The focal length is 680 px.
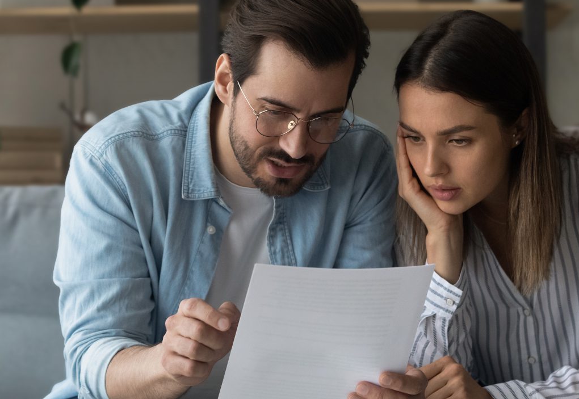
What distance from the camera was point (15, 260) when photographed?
169cm

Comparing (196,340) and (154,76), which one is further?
(154,76)

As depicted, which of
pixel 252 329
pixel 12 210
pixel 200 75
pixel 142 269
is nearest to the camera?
pixel 252 329

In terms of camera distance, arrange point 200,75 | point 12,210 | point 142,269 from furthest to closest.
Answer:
point 200,75
point 12,210
point 142,269

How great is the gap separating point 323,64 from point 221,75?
0.26m

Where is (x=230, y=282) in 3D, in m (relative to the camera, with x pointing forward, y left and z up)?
(1.46, 0.13, -0.18)

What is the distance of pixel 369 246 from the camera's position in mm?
1493

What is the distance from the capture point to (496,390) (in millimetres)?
1266

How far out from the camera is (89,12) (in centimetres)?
291

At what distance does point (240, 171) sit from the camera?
4.82ft

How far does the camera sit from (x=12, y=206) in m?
1.72

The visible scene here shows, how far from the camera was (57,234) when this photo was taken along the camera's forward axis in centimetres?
172

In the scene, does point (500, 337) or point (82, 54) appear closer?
point (500, 337)

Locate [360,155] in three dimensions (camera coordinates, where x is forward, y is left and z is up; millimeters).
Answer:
(1549, -160, 99)

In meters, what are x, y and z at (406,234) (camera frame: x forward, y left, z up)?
(1.51, -0.26, -0.08)

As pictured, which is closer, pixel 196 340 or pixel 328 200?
pixel 196 340

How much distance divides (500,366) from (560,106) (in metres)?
1.87

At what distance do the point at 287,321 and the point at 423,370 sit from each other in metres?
0.41

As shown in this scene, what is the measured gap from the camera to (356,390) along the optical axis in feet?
3.49

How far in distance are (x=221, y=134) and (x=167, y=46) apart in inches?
70.0

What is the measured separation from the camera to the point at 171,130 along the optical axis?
4.67 ft

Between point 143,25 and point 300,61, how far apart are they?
6.37ft

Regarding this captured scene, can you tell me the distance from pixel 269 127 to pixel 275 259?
32 centimetres
